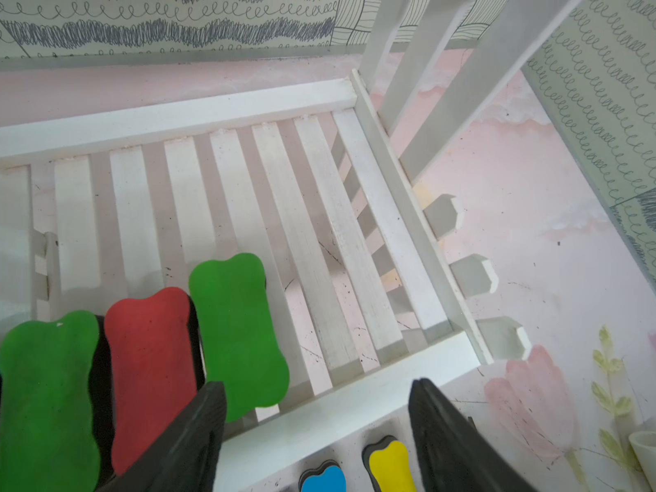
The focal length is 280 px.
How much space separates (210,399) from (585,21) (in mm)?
720

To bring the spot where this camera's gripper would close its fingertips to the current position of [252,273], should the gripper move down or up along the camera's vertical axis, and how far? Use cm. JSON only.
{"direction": "up", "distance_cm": 3.5}

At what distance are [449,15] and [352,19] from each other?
1.221 feet

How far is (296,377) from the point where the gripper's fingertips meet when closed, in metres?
0.06

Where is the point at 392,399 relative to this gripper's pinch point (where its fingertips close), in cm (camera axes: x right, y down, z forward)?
(3.7, 2.7, 5.2)

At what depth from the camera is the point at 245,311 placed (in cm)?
13.8

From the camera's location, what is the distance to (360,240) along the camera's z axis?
0.18m

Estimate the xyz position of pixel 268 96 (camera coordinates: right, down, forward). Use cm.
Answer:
(-4.3, -10.1, 19.6)

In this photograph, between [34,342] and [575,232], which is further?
[575,232]

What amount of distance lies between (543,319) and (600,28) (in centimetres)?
46.0

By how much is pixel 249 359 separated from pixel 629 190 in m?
0.64

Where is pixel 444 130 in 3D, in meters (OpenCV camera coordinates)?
(0.063, -0.059, 0.151)

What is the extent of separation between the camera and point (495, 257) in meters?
0.36

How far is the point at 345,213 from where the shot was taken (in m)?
0.19

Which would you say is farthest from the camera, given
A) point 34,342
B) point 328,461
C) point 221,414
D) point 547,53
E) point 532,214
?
point 547,53

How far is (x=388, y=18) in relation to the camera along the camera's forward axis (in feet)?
0.56

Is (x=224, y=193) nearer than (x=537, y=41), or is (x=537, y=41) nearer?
(x=537, y=41)

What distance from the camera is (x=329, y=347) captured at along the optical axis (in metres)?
0.16

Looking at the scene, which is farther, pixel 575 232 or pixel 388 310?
pixel 575 232

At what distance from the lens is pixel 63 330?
0.12 m

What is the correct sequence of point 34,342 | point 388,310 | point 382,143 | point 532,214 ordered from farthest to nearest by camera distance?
point 532,214
point 382,143
point 388,310
point 34,342

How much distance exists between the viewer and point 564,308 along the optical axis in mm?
361

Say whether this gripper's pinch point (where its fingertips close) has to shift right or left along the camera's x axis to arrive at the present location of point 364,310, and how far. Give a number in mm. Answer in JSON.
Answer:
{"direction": "right", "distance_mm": 25}

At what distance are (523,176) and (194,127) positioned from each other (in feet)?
1.47

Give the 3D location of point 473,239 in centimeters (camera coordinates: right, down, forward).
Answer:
(18.9, -0.9, 36.7)

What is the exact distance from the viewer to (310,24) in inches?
16.09

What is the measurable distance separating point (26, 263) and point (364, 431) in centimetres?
28.5
